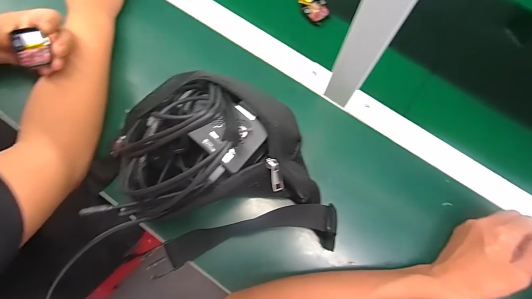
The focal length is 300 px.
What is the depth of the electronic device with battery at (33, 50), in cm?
34.3
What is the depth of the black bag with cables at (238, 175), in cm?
35.6
